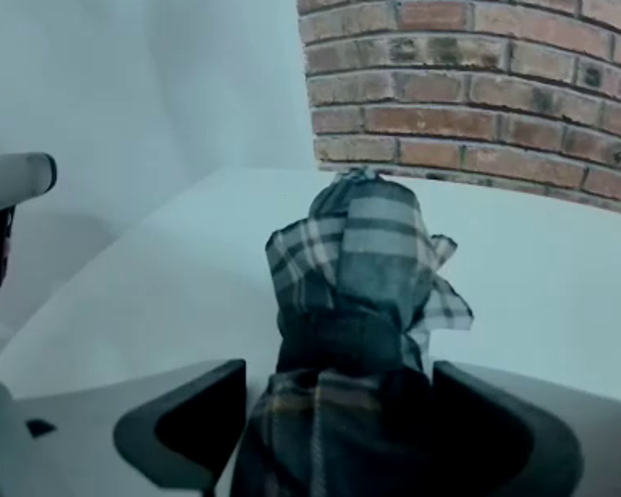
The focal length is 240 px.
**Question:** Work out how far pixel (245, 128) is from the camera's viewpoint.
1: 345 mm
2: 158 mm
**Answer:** 1

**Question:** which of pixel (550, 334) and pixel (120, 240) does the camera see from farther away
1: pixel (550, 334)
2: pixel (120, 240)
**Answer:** 2

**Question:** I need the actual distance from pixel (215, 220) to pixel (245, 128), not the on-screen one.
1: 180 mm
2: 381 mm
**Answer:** 1

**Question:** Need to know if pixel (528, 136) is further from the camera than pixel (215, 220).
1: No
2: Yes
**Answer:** 2

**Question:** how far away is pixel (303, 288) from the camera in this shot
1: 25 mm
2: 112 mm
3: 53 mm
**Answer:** 2

